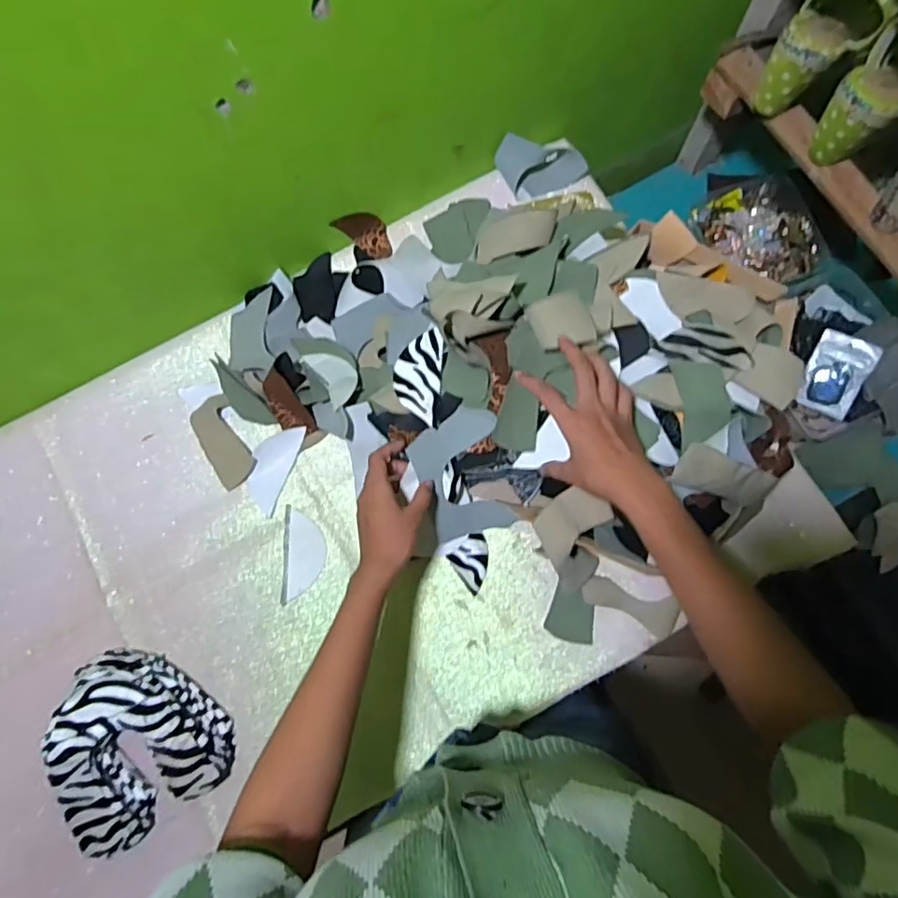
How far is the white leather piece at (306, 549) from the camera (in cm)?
67.8
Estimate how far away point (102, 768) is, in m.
0.586
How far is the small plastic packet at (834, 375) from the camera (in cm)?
75.3
